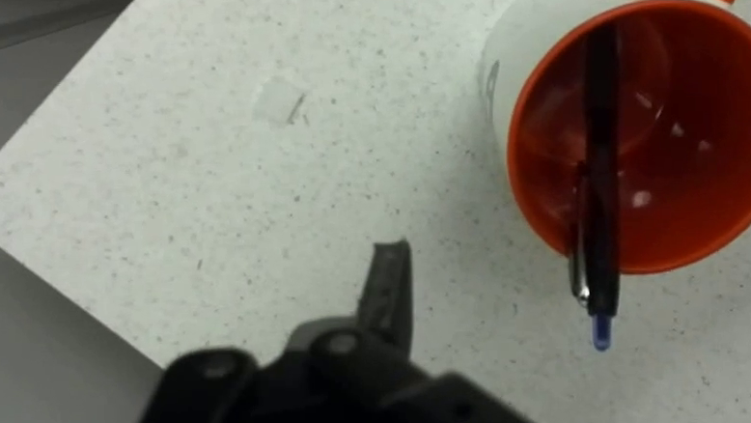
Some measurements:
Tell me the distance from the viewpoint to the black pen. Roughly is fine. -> 0.21 m
